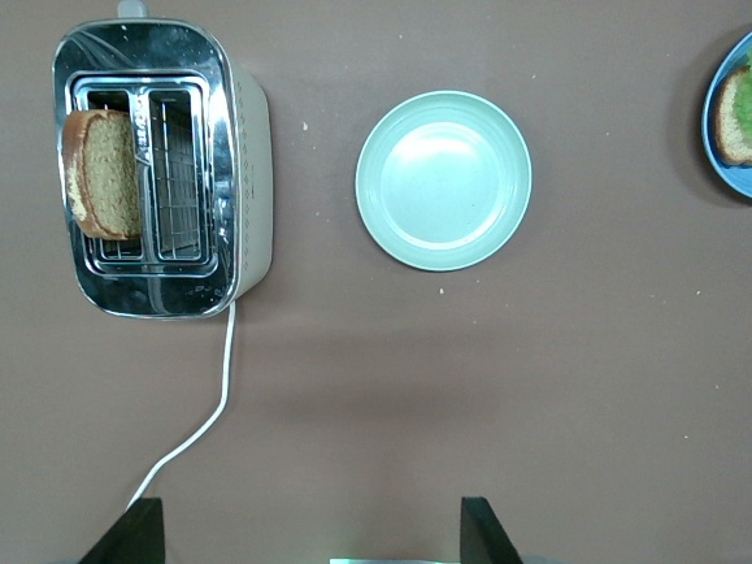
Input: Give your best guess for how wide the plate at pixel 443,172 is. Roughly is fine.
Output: Approx. 20 cm.
